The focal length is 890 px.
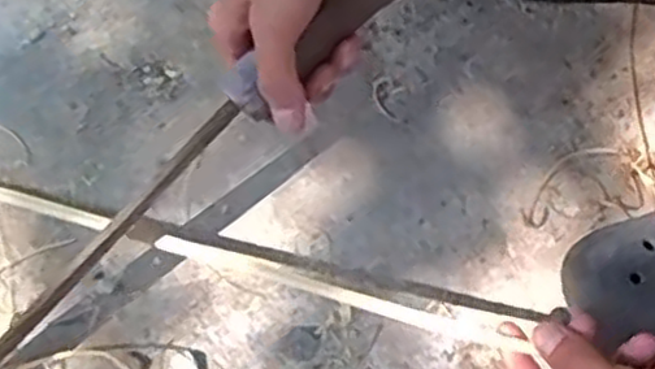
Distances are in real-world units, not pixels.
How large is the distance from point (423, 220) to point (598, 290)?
12.7 cm

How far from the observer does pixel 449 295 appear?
22.11 inches

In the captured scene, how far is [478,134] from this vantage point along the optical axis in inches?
23.68

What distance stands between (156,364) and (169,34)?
0.23 meters

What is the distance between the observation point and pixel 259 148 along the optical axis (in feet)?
1.99

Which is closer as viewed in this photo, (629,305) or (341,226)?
(629,305)

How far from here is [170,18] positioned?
0.65 metres

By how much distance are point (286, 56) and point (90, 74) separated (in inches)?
8.36

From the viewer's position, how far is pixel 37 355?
55.9cm

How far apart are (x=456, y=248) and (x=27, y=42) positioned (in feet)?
1.09

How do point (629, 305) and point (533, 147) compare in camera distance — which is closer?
point (629, 305)

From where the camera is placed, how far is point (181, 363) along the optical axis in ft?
1.82

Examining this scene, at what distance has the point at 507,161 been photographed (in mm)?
593

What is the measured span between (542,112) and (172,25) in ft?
0.88

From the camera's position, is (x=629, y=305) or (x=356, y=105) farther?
(x=356, y=105)

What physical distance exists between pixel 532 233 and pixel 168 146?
0.25 metres

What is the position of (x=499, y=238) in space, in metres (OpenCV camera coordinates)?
(0.114, 0.036, 0.574)

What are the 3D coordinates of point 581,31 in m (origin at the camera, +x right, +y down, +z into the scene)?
(0.184, -0.110, 0.625)

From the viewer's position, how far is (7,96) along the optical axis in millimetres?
633

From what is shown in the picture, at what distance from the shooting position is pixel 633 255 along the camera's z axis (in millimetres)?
512

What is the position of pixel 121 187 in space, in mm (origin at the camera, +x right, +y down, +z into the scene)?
(-132, 2, 590)
